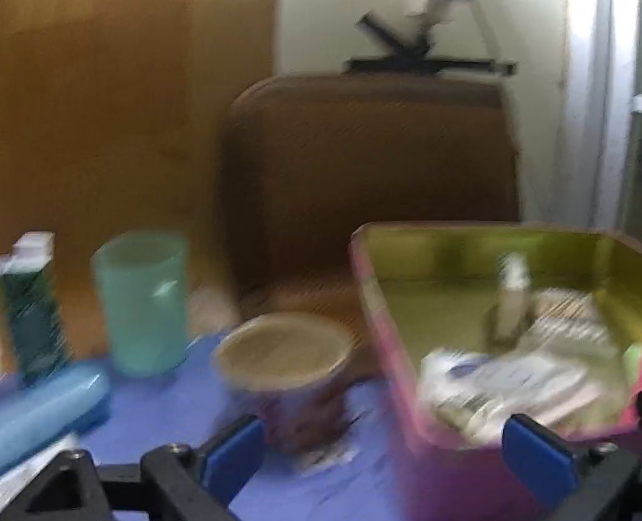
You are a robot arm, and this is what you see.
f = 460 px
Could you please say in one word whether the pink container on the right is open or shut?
Open
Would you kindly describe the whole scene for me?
A blue-covered surface holds a translucent green cup, a jar with a tan lid, a light blue object and a pink container with a gold-coloured inside holding several items. Two blue-padded gripper fingers reach in from the bottom of the view. Behind the table are a brown chair back and a wooden panel.
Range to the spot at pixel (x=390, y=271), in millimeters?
475
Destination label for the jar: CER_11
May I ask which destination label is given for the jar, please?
It is CER_11.
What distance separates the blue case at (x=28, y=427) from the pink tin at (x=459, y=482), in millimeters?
271
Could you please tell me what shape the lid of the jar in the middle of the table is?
The lid is round.
